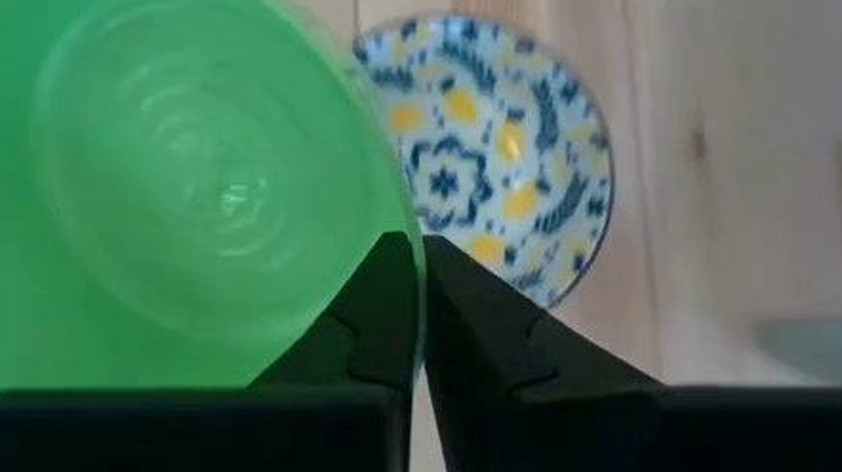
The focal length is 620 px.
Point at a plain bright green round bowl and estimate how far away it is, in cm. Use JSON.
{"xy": [113, 195], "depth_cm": 15.0}
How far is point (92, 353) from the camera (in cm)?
14.7
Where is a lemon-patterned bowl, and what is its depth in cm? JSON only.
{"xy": [486, 103], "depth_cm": 26.3}
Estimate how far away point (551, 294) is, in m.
0.216
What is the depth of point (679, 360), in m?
0.256
